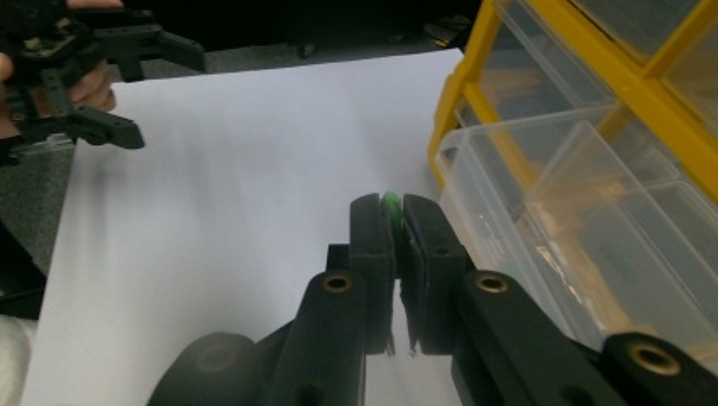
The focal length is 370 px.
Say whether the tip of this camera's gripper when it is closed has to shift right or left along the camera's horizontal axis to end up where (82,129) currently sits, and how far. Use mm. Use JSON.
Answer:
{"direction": "left", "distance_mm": 194}

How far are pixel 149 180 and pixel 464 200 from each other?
0.338m

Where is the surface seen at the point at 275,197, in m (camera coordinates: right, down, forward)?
(-0.085, -0.006, 0.377)

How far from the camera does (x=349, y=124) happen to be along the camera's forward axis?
1.449 feet

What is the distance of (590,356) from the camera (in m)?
0.061

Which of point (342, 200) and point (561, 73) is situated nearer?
point (561, 73)

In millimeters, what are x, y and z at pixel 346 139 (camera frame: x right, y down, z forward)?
(-14, -73, 427)

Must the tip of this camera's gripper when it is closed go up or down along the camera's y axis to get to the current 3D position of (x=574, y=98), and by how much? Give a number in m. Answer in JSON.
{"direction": "up", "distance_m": 0.062}

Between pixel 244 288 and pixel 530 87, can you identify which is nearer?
pixel 530 87

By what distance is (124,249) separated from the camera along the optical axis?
332 mm

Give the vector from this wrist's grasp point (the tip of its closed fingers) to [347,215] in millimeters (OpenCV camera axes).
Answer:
(-19, 7, 257)

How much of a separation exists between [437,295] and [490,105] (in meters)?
0.254

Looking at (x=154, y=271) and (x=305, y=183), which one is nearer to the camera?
(x=154, y=271)

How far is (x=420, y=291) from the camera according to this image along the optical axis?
3.14 inches

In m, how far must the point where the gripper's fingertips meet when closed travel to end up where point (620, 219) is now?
0.131

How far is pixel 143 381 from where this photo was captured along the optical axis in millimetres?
274

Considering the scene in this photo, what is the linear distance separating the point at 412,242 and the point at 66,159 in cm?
157.1

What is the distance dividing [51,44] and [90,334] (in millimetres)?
219

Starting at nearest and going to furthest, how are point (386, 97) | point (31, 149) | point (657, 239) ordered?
1. point (657, 239)
2. point (386, 97)
3. point (31, 149)

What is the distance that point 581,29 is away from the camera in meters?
0.193

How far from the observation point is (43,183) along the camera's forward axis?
3.956ft

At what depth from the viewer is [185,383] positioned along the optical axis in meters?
0.051

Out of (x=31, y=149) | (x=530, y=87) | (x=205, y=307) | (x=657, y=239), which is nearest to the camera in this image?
(x=657, y=239)

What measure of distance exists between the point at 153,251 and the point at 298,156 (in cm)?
17.1

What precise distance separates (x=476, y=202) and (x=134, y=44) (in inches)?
11.87

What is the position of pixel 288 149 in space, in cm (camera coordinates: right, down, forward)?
(-7.8, -5.9, 41.3)

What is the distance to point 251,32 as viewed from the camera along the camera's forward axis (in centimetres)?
142.7
